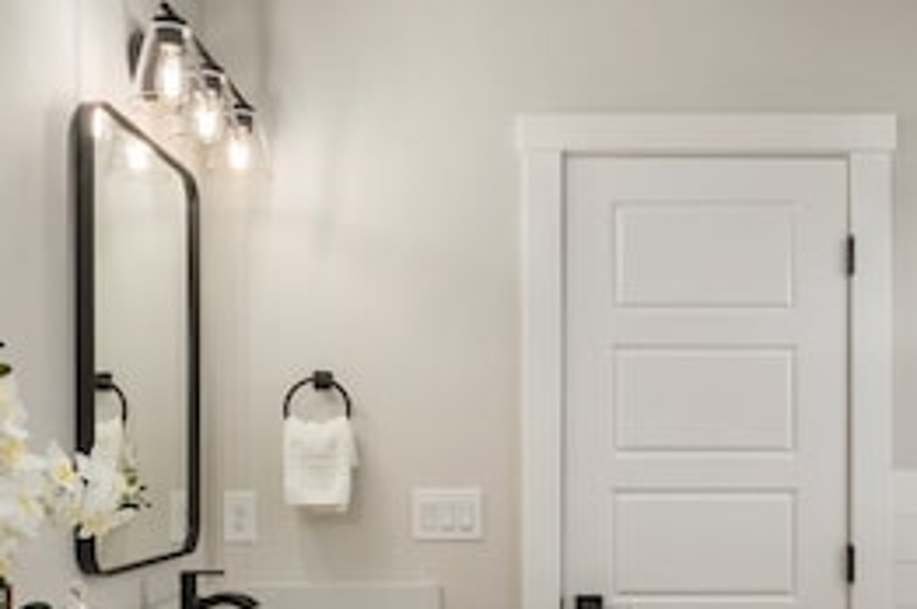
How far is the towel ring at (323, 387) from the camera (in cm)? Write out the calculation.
Edge pixels: (281, 401), (353, 401)
Actual size ≈ 18.4 cm
Size in the image = 353 − 281 = 72 px
Focal length ≈ 1070 px
Distance = focal length × actual size ÷ size in the image = 1070 × 18.4 ÷ 72 = 273.4 cm
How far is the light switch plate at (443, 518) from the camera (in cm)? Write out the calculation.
Edge pixels: (411, 514), (484, 514)
Actual size ≈ 18.8 cm
Size in the image = 484 − 411 = 73 px
Distance = focal length × actual size ÷ size in the image = 1070 × 18.8 ÷ 73 = 275.6 cm
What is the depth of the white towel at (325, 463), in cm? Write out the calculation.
Edge pixels: (320, 418), (320, 513)
Actual size ≈ 23.6 cm
Size in the image = 513 − 418 = 95 px
Distance = focal length × actual size ÷ size in the image = 1070 × 23.6 ÷ 95 = 265.8 cm
